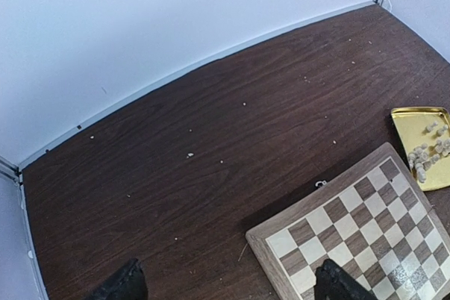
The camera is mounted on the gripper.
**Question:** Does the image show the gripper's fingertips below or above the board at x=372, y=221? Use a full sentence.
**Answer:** In the image, the gripper's fingertips are below the board at x=372, y=221.

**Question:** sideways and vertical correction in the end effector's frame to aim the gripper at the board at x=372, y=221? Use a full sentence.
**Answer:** The in-plane displacement from the gripper axis to the board at x=372, y=221 amounts to 8.3 in to the right and 5.8 in down.

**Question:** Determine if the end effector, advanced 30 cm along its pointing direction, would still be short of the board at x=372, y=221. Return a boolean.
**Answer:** false

